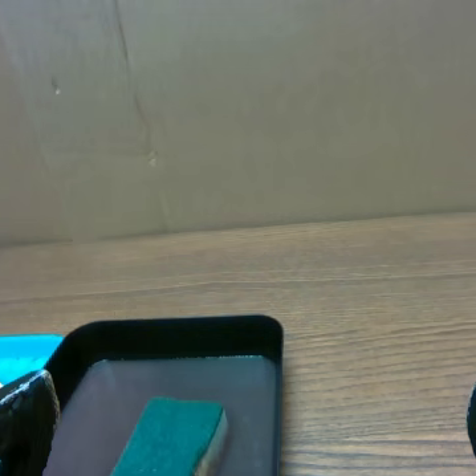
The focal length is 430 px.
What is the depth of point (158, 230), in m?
0.654
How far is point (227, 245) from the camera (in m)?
0.590
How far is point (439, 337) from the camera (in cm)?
37.5
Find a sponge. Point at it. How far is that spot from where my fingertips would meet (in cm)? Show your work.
Where the fingertips would meet: at (259, 395), depth ~ 9.5 cm
Sponge: at (177, 442), depth ~ 27.0 cm
Ahead = object depth - fingertip depth = 27.0 - 9.5 = 17.5 cm
Right of the fingertips ~ -5.2 cm
Down from the fingertips ~ 9.5 cm
Distance = sqrt(ahead**2 + right**2 + down**2) = sqrt(17.5**2 + (-5.2)**2 + 9.5**2) = 20.6 cm
